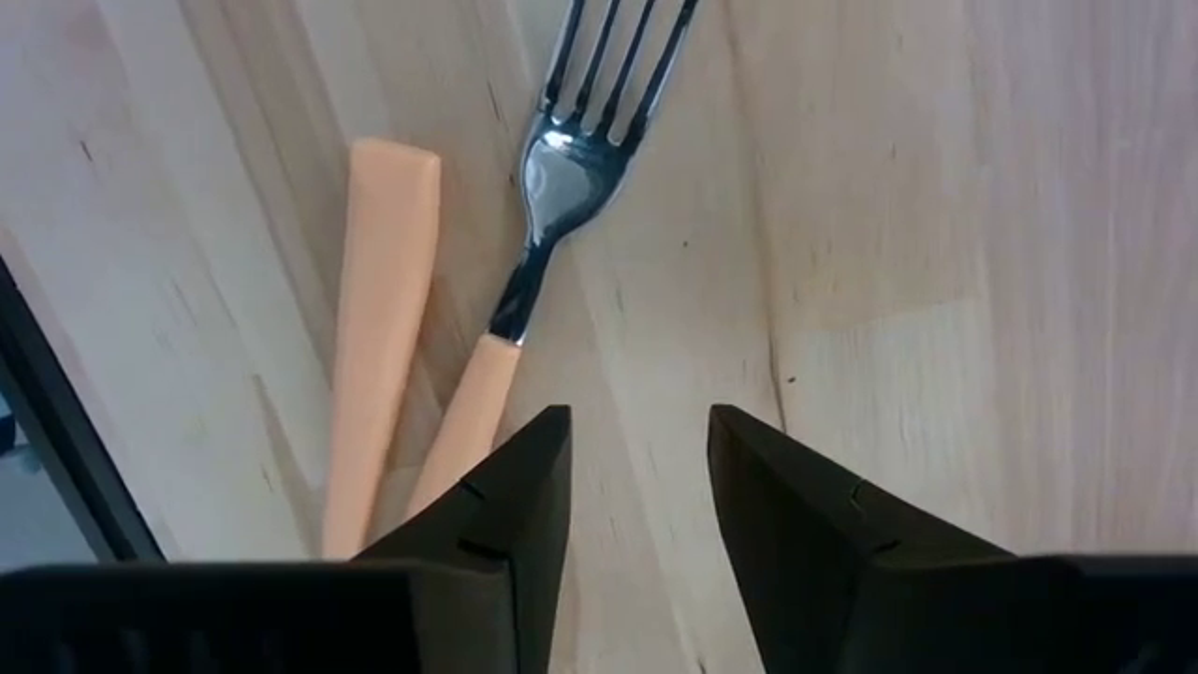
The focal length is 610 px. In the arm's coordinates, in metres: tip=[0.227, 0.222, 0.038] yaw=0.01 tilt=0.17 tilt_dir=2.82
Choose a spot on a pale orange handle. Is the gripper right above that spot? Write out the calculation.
Pale orange handle: pixel (463, 442)
Spot straight below the gripper: (669, 362)
Offset right in the image: about -0.049 m
Offset up in the image: about -0.020 m
Image right, in the arm's axes = (cos(yaw), sin(yaw)) = (cos(0.01), sin(0.01)) = (1.000, 0.010)
Image up, in the arm's axes = (-sin(yaw), cos(yaw)) = (-0.010, 1.000)
Move = offset right * image right + offset up * image up = -0.049 * (1.000, 0.010) + (-0.020) * (-0.010, 1.000) = (-0.049, -0.020) m
Target = tip + move = (0.227, 0.222) + (-0.049, -0.020) = (0.178, 0.202) m
Distance to move = sqrt((-0.049)^2 + (-0.020)^2) = 0.053 m
Lined up (within 0.02 m)? 0.053 >= 0.02, so no
